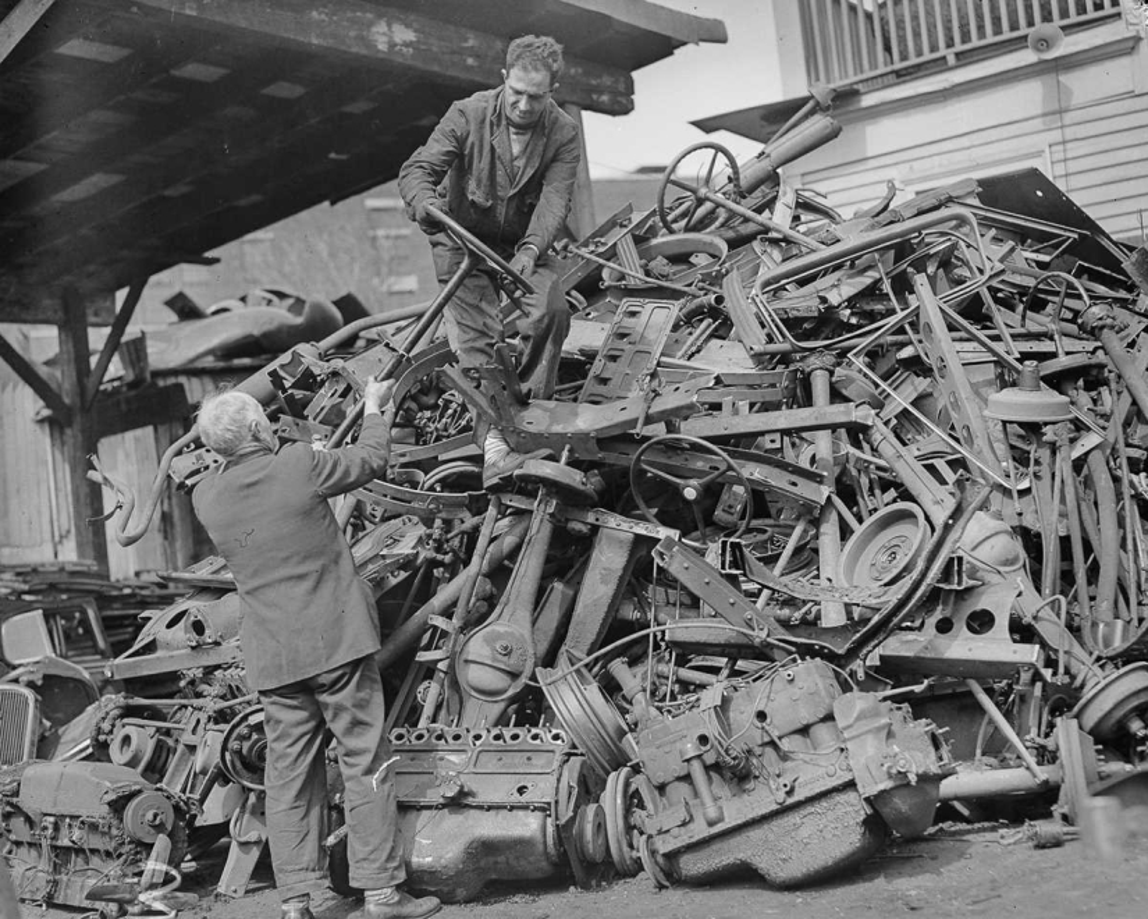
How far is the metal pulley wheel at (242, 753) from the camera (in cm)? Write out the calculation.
Opposite edges: (253, 705), (247, 790)
Actual size: about 33.3 cm
Size in the image = sqrt((253 - 247)^2 + (790 - 705)^2) = 85 px
Focal length: about 1260 px
Distance from the camera = focal length * actual size / size in the image = 1260 * 33.3 / 85 = 493.6 cm
